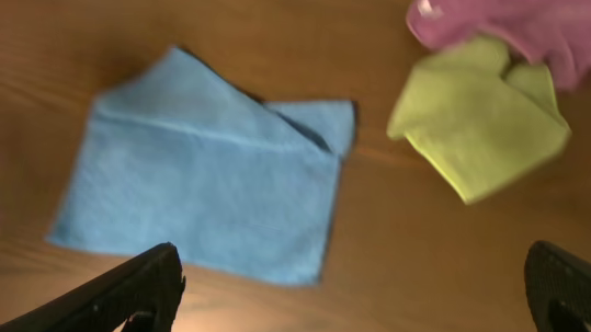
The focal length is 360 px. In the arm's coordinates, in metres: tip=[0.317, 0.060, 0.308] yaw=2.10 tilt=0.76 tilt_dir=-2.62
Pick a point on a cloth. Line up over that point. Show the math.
Cloth: pixel (205, 174)
Going straight down, the gripper lands at: (347, 262)
Error right in the picture: about -0.169 m
Error up in the picture: about 0.098 m
Picture right, in the arm's axes = (cos(yaw), sin(yaw)) = (cos(2.10), sin(2.10)) = (-0.505, 0.863)
Picture up, in the arm's axes = (-sin(yaw), cos(yaw)) = (-0.863, -0.505)
Move = error right * picture right + error up * picture up = -0.169 * (-0.505, 0.863) + 0.098 * (-0.863, -0.505) = (0.001, -0.195) m
Target = tip + move = (0.317, 0.060) + (0.001, -0.195) = (0.318, -0.135) m
Distance to move = sqrt(0.001^2 + (-0.195)^2) = 0.195 m
Lined up already (within 0.02 m)? 0.195 >= 0.02, so no
